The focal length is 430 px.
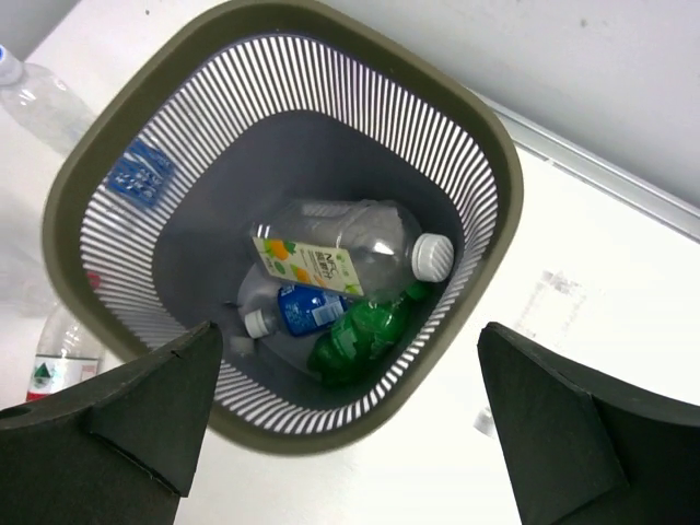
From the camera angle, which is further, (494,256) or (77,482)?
(494,256)

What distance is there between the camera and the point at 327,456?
498 mm

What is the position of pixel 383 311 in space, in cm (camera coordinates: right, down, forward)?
(2.5, 4.3, 43.0)

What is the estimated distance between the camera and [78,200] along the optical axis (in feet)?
0.878

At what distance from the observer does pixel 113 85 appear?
2.050ft

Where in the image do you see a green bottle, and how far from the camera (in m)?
(366, 334), 0.435 m

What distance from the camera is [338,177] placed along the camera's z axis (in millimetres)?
436

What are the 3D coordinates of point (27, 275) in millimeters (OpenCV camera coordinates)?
(-434, 9, 559)

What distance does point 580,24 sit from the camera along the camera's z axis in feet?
1.548

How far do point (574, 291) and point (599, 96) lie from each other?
0.246 metres

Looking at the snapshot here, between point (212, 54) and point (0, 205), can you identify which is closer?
point (212, 54)

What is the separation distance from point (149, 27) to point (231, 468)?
2.103ft

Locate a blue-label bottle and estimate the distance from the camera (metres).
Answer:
[295,310], 0.476 metres

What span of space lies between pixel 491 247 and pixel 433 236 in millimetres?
114

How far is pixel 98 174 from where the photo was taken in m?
0.275

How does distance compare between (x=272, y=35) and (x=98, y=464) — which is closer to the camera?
(x=98, y=464)

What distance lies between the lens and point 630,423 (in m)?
0.068

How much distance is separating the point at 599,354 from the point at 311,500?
382 mm

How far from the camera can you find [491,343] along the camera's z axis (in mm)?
135

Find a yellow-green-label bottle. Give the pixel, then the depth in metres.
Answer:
(339, 246), 0.386 metres

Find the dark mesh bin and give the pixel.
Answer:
[492, 175]
